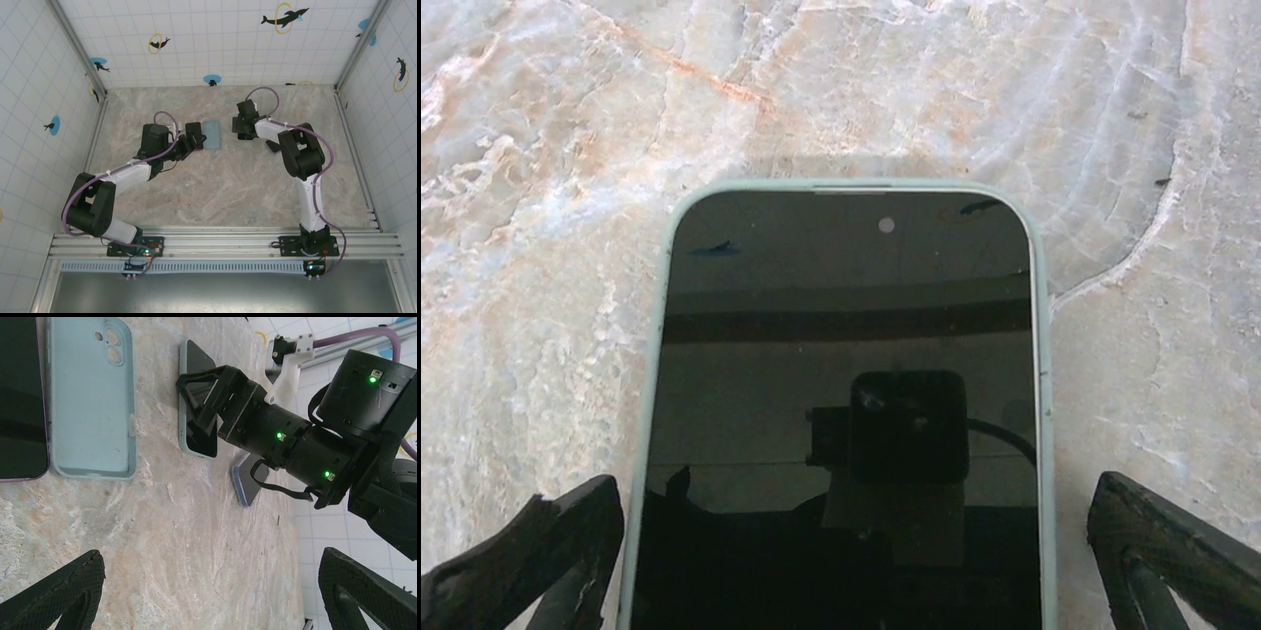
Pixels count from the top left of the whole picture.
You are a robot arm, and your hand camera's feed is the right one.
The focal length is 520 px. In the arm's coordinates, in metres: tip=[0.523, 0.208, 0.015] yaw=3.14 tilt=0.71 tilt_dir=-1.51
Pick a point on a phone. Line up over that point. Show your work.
Phone: at (841, 395)
Where the gripper would land: (856, 503)
Offset right in the image ≈ -0.002 m
Offset up in the image ≈ 0.019 m
Image right, in the arm's axes = (cos(yaw), sin(yaw)) = (cos(3.14), sin(3.14)) = (-1.000, 0.002)
Image up, in the arm's axes = (-sin(yaw), cos(yaw)) = (-0.002, -1.000)
Move = offset right × image right + offset up × image up = -0.002 × (-1.000, 0.002) + 0.019 × (-0.002, -1.000) = (0.002, -0.019) m
New position = tip + move = (0.523, 0.208) + (0.002, -0.019) = (0.525, 0.189) m
Length of the move = √(0.002² + (-0.019)²) = 0.019 m
Lined up already (within 0.02 m)? 0.019 < 0.02, so yes
